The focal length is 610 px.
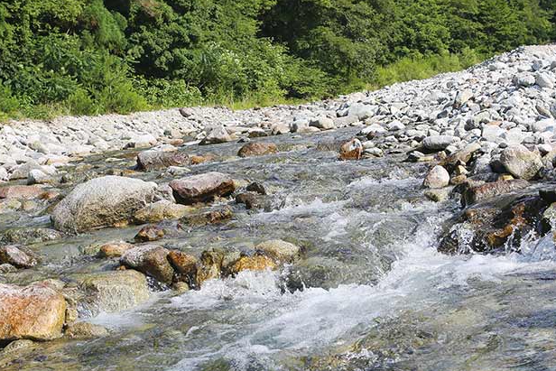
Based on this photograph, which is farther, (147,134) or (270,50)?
(270,50)

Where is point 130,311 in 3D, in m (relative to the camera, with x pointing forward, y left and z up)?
(4.79, 1.14, -0.98)

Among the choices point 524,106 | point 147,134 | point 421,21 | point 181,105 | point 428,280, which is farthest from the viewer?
point 421,21

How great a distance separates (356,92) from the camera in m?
26.1

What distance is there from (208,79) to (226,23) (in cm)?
373

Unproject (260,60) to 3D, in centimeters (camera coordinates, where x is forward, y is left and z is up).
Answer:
(2520, 73, 523)

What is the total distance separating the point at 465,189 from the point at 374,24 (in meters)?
29.1

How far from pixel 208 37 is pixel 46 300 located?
65.8 ft

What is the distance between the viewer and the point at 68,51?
18264 mm

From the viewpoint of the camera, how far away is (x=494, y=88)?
12224 millimetres

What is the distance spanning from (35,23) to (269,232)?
1483 centimetres

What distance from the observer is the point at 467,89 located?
12.8m

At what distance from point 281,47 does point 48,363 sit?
24.4 metres

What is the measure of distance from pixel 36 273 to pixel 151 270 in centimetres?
114

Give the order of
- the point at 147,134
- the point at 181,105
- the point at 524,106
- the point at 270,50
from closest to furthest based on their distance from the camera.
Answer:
the point at 524,106
the point at 147,134
the point at 181,105
the point at 270,50

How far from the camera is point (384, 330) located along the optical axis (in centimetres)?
375

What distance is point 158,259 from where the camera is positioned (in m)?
5.37

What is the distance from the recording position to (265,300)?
483cm

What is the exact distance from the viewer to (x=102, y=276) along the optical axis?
519 centimetres

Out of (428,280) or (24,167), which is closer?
(428,280)

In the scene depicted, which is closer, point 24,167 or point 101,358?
point 101,358

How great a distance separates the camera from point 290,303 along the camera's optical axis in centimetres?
468

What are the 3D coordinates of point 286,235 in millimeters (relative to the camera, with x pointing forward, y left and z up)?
(6224, -90, -508)
